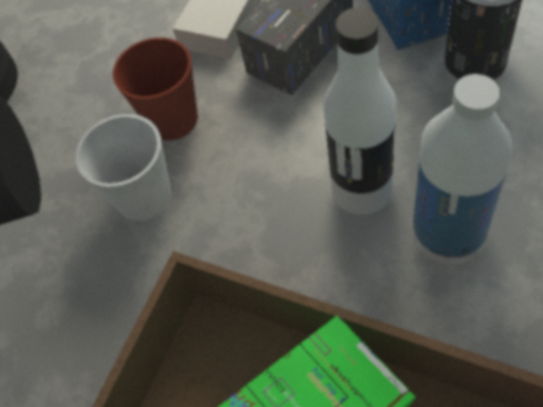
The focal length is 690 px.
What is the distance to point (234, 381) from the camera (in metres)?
0.601

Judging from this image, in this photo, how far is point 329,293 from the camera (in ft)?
2.076

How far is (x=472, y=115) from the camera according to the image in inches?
18.44

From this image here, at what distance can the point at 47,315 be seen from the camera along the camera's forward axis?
0.657 m

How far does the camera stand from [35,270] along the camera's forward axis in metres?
0.683

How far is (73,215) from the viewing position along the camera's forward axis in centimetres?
70.9

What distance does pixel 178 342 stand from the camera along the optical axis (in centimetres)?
62.5

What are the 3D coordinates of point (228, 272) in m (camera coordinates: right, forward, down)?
(-0.036, 0.573, 0.056)

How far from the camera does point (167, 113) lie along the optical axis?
27.12 inches

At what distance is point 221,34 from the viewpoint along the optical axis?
0.763 metres
